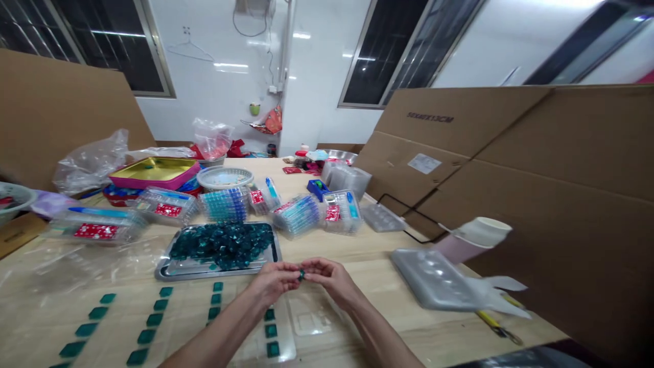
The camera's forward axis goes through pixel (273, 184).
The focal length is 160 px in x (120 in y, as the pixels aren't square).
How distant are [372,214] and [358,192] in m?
0.122

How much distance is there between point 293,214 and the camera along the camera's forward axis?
477 millimetres

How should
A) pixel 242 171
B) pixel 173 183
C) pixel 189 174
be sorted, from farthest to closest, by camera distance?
pixel 242 171, pixel 189 174, pixel 173 183

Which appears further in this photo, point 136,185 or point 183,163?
point 183,163

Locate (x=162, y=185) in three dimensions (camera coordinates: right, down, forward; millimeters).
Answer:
(-411, 6, 593)

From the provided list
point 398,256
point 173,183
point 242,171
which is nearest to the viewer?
point 398,256

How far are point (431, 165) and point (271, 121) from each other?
57.23 inches

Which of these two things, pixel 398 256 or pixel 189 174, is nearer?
pixel 398 256

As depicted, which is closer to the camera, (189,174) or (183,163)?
(189,174)

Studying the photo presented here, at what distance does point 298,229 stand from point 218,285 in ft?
0.870

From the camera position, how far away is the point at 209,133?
0.865 m

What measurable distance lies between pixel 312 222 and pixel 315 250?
0.351ft

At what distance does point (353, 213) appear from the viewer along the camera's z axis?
1.571 feet

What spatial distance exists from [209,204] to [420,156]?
2.475 feet

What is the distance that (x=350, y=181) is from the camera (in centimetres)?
65.4

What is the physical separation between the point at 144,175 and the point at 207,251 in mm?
642

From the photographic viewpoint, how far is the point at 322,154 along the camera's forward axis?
0.937 metres

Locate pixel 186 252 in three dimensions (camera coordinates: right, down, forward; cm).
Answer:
(-23.7, 25.1, 43.9)

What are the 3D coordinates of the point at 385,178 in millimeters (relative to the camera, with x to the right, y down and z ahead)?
(484, -32, 686)

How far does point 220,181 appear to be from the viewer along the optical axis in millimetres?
704

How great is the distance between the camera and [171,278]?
38.2 centimetres

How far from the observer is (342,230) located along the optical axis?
520 millimetres

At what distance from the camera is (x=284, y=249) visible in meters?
0.467
